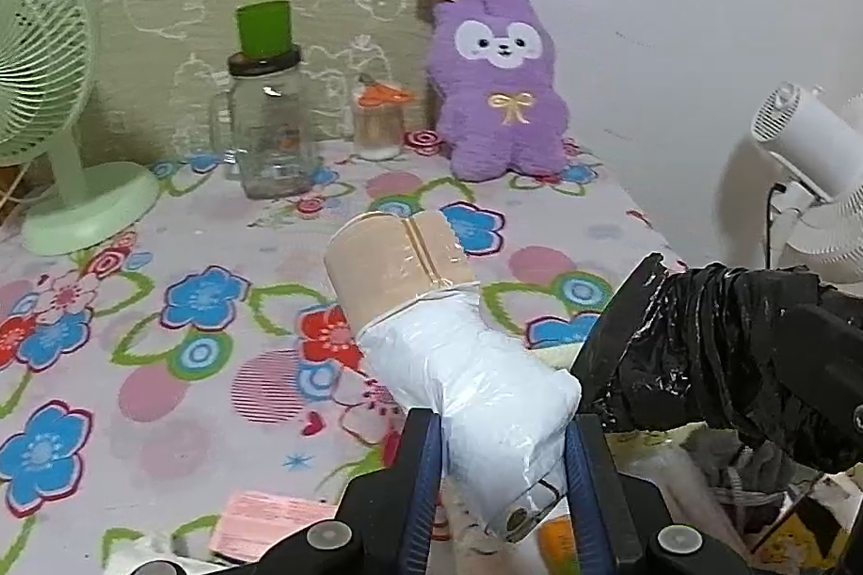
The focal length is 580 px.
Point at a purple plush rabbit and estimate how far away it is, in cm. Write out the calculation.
Pixel: (502, 91)
Edges: (439, 96), (554, 76)
Size in the image = sqrt((554 - 439)**2 + (96 - 76)**2) = 117 px
Real size ~ 12.1 cm
Depth = focal length * real size / size in the image = 580 * 12.1 / 117 = 60.0 cm
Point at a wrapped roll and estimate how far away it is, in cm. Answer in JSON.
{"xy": [464, 374], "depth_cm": 12.2}
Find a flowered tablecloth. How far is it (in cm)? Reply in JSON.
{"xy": [50, 374], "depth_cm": 33.3}
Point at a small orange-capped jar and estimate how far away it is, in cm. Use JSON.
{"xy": [381, 119], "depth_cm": 58.4}
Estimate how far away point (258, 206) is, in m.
0.526
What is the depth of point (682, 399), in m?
0.150
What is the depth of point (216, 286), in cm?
42.5
